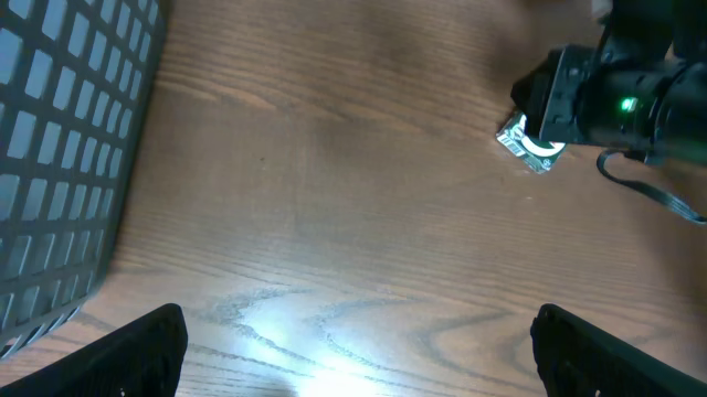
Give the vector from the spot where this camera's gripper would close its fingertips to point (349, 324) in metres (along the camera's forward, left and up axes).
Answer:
(0.277, 0.007, -0.096)

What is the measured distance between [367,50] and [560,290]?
0.342 metres

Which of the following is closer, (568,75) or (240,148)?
(568,75)

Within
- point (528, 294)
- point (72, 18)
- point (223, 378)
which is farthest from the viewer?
point (528, 294)

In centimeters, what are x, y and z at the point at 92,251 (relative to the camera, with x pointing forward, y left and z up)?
(30.5, 22.8, -4.5)

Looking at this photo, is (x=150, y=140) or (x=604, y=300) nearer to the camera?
(x=150, y=140)

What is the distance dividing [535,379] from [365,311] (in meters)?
0.202

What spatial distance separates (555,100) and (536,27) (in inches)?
8.97

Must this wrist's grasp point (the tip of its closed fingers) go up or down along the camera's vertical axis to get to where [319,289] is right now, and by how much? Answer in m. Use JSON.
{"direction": "down", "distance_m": 0.059}

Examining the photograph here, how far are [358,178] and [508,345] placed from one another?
0.244 metres

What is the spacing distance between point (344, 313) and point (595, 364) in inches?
12.57

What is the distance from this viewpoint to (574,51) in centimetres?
23.6

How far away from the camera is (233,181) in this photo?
1.215 ft

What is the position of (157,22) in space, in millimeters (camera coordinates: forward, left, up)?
(333, 187, 167)

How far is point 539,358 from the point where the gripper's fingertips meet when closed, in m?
0.049

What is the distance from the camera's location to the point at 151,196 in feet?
1.186

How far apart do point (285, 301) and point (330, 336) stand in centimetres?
5.9

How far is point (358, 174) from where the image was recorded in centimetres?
38.3

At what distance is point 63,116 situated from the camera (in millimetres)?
231

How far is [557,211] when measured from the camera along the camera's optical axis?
0.401 meters

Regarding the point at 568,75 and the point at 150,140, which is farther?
the point at 150,140

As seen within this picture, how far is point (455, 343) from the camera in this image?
38.1 centimetres

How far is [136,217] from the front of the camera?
0.359 meters

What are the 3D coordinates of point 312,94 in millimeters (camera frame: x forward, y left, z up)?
(384, 48, 113)

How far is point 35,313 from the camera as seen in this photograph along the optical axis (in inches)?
9.67

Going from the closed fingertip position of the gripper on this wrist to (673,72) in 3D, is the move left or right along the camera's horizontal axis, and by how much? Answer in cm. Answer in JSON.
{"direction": "right", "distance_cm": 17.8}

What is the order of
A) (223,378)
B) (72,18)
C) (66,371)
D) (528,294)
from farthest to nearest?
(528,294) → (223,378) → (72,18) → (66,371)
